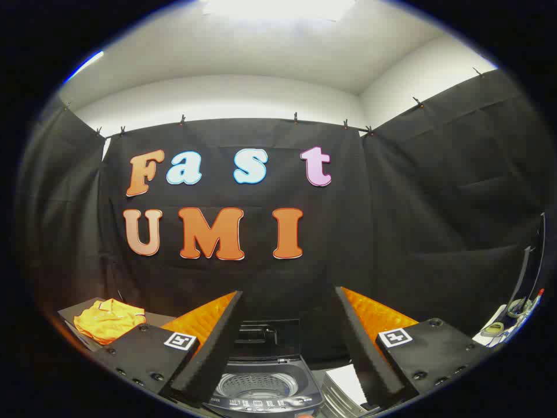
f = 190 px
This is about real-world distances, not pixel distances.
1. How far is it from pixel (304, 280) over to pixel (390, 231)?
About 61.1 centimetres.
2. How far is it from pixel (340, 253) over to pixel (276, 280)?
About 40.5 centimetres.
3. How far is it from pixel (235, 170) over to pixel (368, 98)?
About 202.1 centimetres.
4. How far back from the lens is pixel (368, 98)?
Estimated at 173.0 centimetres.
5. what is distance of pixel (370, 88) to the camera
The camera is 166.0 centimetres from pixel (370, 88).
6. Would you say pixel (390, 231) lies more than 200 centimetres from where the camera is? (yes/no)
no
